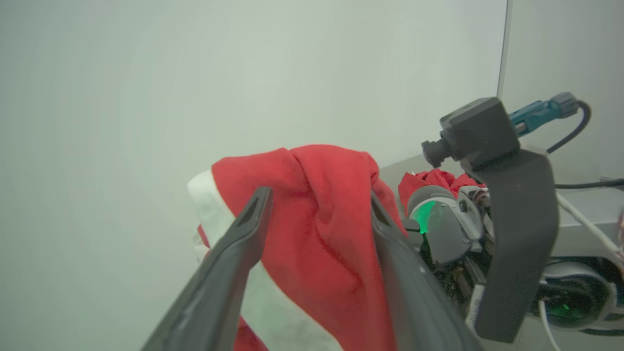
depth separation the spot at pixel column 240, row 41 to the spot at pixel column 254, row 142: 9.3 cm
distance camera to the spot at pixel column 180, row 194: 54.7 cm
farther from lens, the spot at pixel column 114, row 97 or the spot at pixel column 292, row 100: the spot at pixel column 292, row 100
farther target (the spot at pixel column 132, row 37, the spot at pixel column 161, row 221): the spot at pixel column 161, row 221
